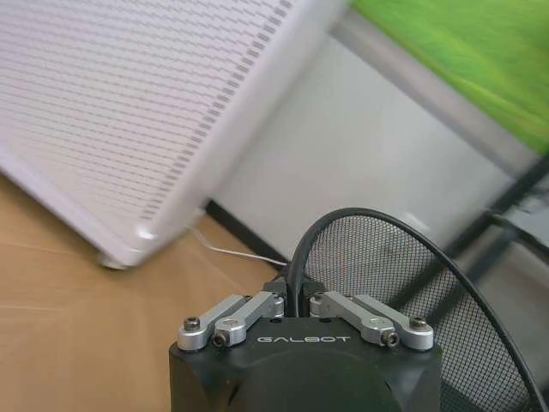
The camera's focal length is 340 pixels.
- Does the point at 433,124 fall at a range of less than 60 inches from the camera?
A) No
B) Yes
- B)
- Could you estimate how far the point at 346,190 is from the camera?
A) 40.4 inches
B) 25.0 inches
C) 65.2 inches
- A)
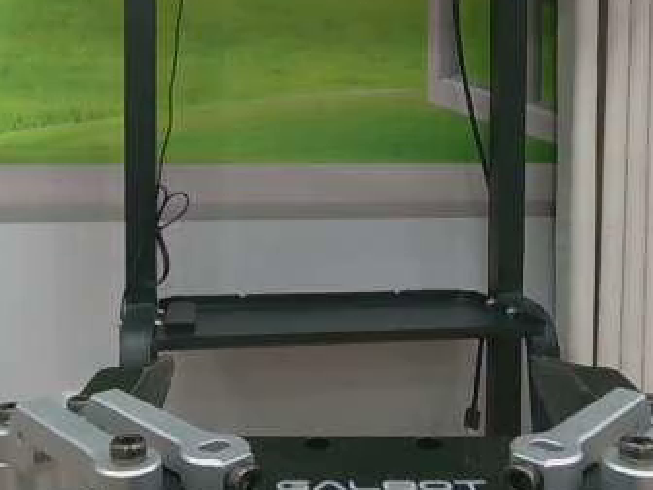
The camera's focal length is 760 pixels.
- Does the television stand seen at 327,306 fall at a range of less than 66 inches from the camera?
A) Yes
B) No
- A)
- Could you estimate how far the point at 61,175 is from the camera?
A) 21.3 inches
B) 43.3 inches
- B)
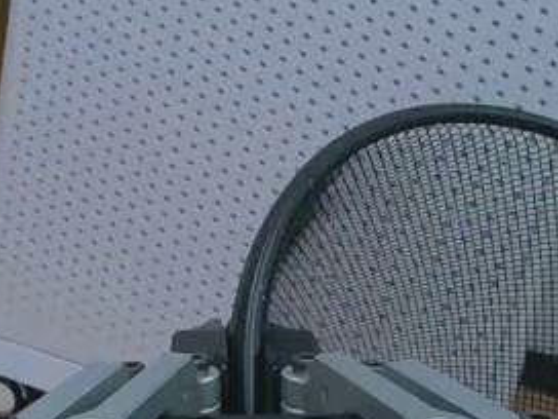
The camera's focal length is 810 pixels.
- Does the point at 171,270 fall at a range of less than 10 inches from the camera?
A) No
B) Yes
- A)
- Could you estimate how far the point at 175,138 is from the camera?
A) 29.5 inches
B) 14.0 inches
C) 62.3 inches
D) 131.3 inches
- A)
